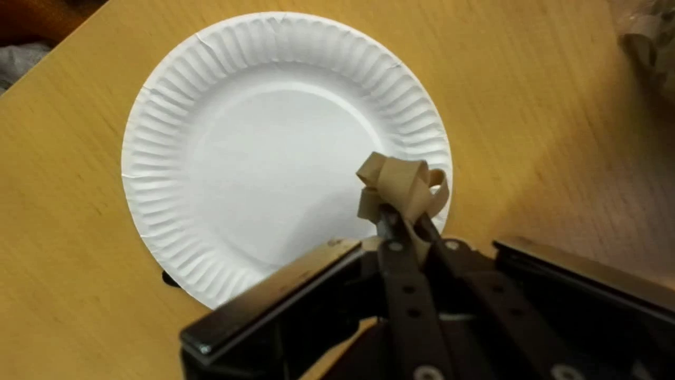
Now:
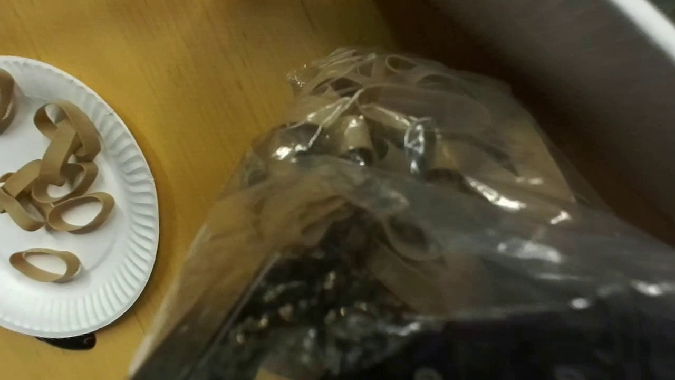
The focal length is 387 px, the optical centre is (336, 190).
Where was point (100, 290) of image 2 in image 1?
hidden
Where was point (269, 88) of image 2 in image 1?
[581, 17]
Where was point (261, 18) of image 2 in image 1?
out of view
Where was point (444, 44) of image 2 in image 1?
out of view
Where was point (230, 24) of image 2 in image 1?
out of view
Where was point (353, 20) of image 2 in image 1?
out of view
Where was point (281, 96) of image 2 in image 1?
[596, 24]
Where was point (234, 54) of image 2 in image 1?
out of view
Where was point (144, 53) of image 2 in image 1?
out of view
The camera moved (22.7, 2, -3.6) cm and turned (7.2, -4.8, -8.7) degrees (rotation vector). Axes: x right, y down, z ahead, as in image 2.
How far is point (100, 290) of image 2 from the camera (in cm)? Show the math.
In image 1: hidden, so can't triangulate
Depth ≈ 31.4 cm
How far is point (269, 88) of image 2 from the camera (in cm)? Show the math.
In image 1: (581, 17)
Lens distortion: small
Corrected for the turn = (581, 17) rotated by (-7.2, 4.8, 8.7) degrees = (638, 105)
Parallax in x = 638 - 269 = 369 px
Pixels from centre = 638 - 336 = 302 px
Depth = (focal length · move right - pixels from centre · move ahead) / parallax = (387 · 22.7 - 302 · (-3.6)) / 369 = (8784.9 - (-1087.2)) / 369 = 9872.1 / 369 = 26.8 cm
